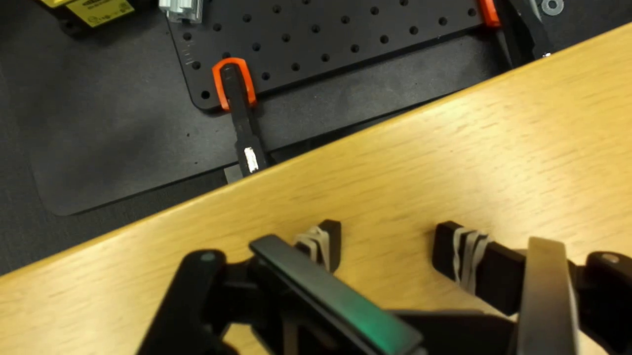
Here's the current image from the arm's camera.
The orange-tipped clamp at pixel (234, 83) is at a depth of 27.9 cm.
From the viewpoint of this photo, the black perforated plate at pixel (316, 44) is 29.8 cm away.
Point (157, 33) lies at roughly 31.7 cm from the camera.
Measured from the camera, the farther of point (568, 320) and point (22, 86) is point (22, 86).
